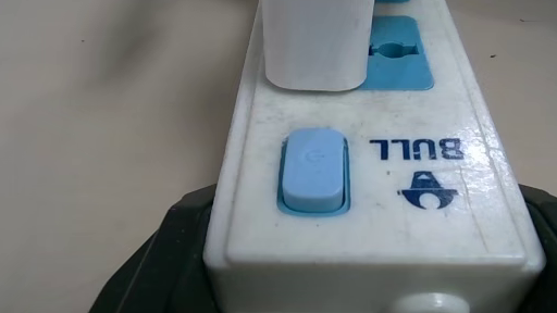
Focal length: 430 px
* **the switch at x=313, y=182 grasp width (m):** 0.011
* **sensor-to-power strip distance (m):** 0.070
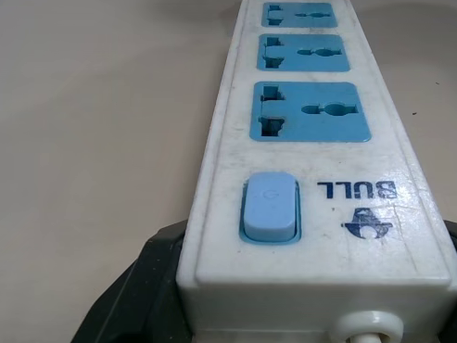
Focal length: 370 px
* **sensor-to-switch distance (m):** 0.079
